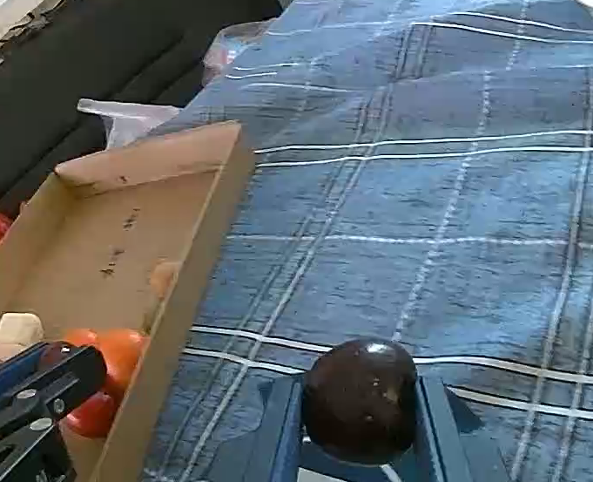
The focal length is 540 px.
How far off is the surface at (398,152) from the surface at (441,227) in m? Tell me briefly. Straight-line distance, the surface at (441,227) to the surface at (398,152): 0.079 m.
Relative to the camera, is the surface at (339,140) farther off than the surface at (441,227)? yes
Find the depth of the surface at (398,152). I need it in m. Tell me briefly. From the viewpoint of this photo, the surface at (398,152) is 0.327 m away.
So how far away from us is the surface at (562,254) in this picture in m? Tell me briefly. The distance between the lens and the surface at (562,254) is 0.219 m.
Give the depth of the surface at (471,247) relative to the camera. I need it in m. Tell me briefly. From where the picture was taken, the surface at (471,247) is about 0.246 m away.
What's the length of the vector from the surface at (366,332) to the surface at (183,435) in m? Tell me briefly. The surface at (366,332) and the surface at (183,435) sit about 0.101 m from each other.
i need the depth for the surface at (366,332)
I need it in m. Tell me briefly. The depth of the surface at (366,332) is 0.240 m.
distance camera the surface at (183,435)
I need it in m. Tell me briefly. The surface at (183,435) is at a depth of 0.243 m.
